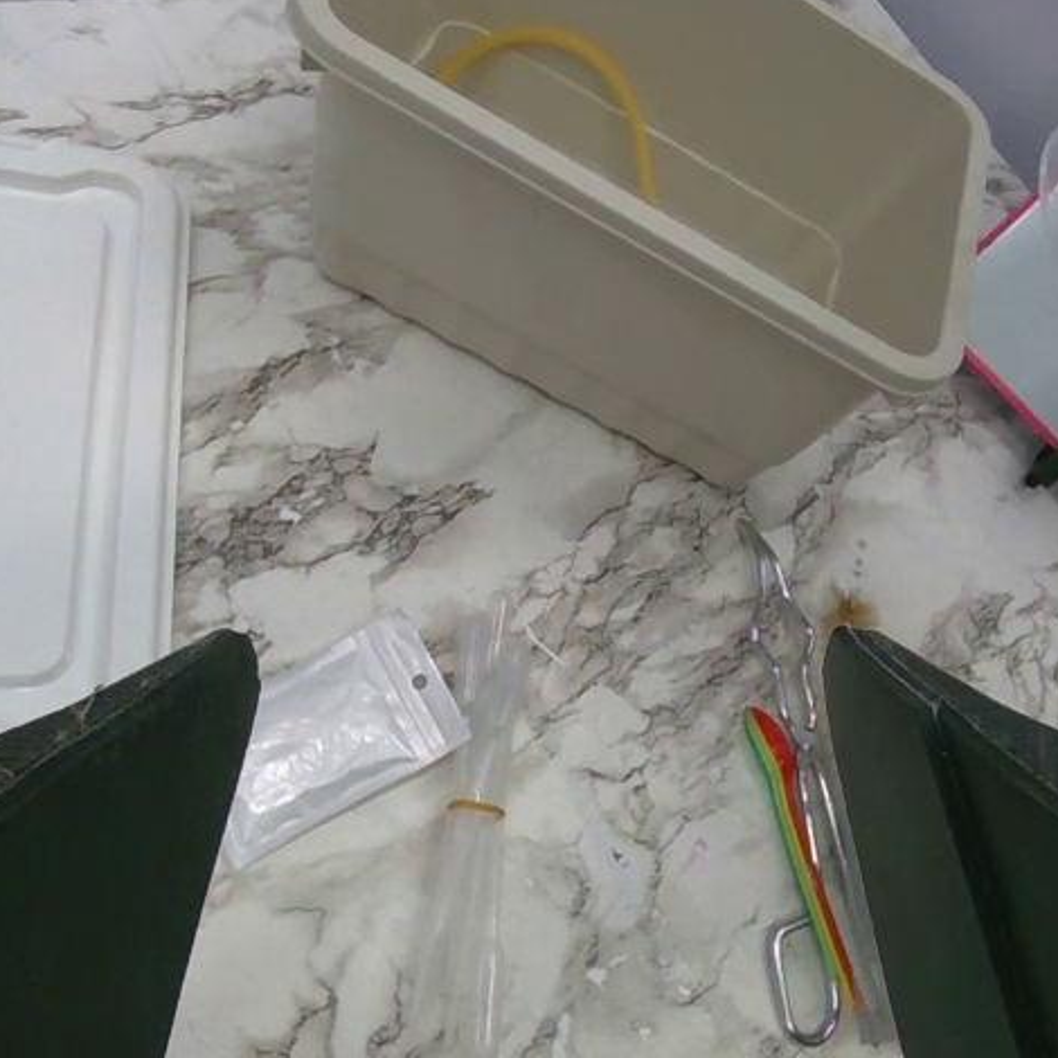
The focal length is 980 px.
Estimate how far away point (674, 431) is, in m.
0.47
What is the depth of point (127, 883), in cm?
10.5
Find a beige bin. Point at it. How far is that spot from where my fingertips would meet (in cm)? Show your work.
Where the fingertips would meet: pixel (544, 653), depth: about 14.9 cm
Beige bin: pixel (712, 316), depth: about 38.8 cm
Ahead = object depth - fingertip depth = 38.8 - 14.9 = 23.9 cm
Right of the fingertips: about 5.5 cm
Down from the fingertips: about -10.3 cm
Straight-line distance = sqrt(ahead^2 + right^2 + down^2) = sqrt(23.9^2 + 5.5^2 + (-10.3)^2) = 26.6 cm
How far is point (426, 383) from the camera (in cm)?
46.5
